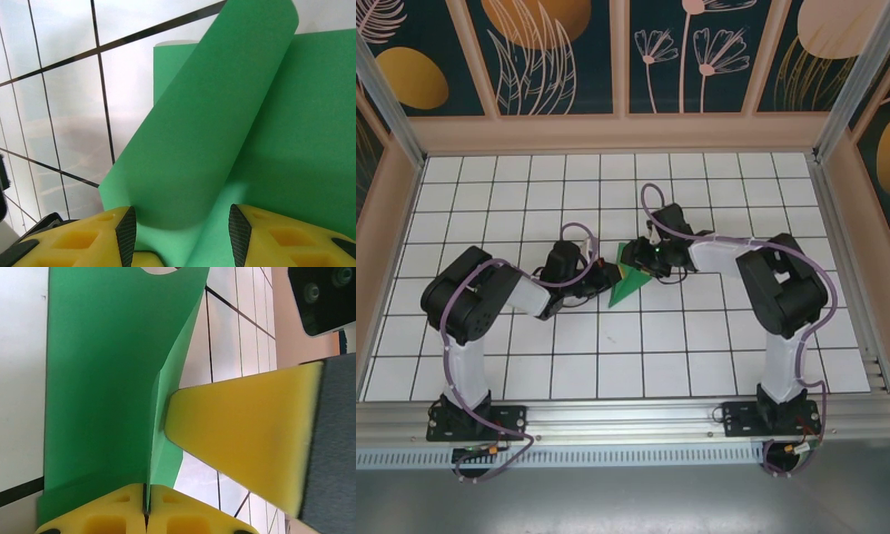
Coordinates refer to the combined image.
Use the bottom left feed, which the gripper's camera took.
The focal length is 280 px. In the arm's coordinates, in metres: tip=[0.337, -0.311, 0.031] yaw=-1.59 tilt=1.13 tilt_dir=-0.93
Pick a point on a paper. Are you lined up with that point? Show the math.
Paper: at (102, 367)
Going straight down, the gripper lands at: (147, 499)
Error right in the image ≈ -0.001 m
Error up in the image ≈ 0.048 m
Image right, in the arm's axes = (cos(yaw), sin(yaw)) = (cos(-1.59), sin(-1.59)) = (-0.019, -1.000)
Image up, in the arm's axes = (-sin(yaw), cos(yaw)) = (1.000, -0.019)
Move = error right × image right + error up × image up = -0.001 × (-0.019, -1.000) + 0.048 × (1.000, -0.019) = (0.048, 0.000) m
Target = tip + move = (0.337, -0.311) + (0.048, 0.000) = (0.385, -0.311) m
Length of the move = √(0.048² + 0.000²) = 0.048 m
Lined up (within 0.02 m)? 0.048 ≥ 0.02, so no
